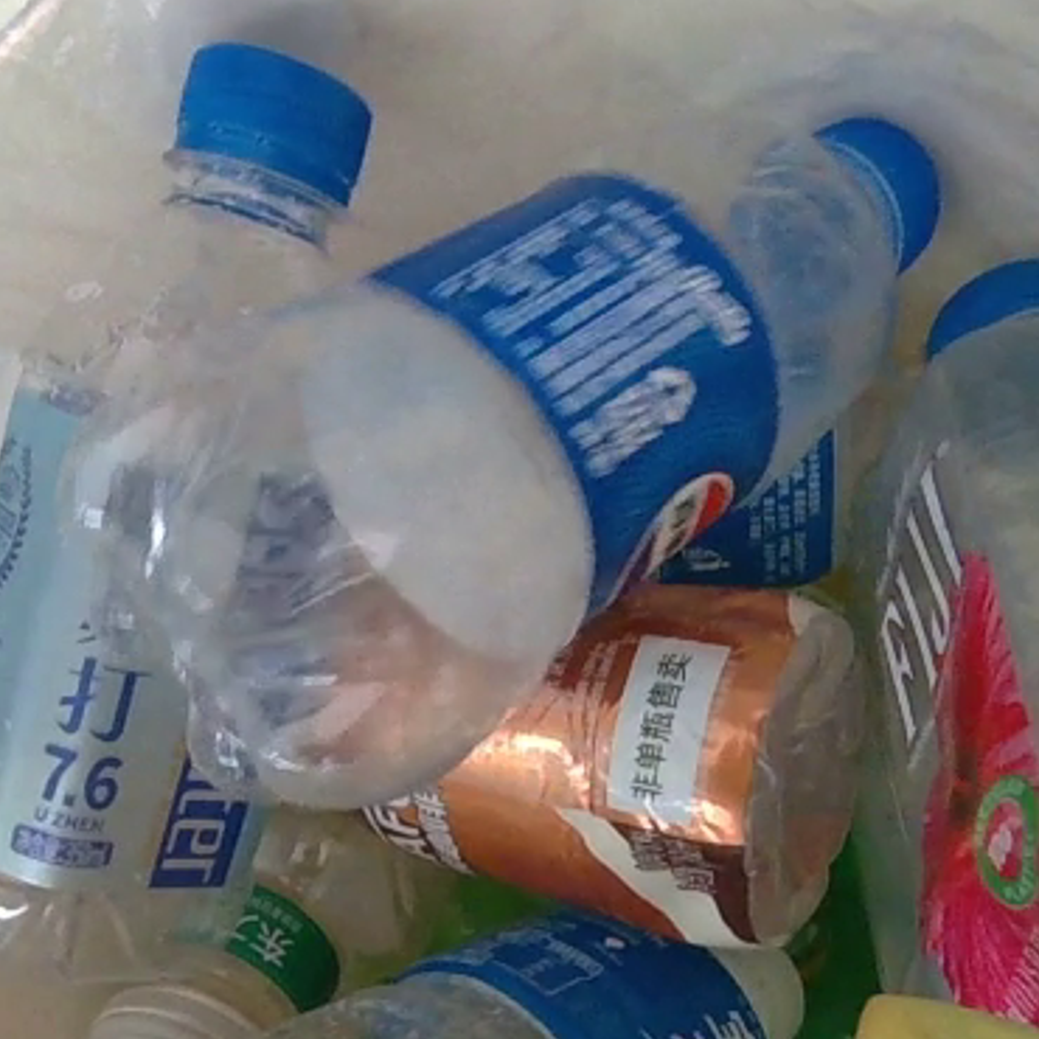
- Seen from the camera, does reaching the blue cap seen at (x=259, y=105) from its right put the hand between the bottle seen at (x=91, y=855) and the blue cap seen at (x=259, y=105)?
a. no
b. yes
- a.
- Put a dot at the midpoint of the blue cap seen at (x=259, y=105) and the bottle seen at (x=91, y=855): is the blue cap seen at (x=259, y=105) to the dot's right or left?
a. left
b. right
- b.
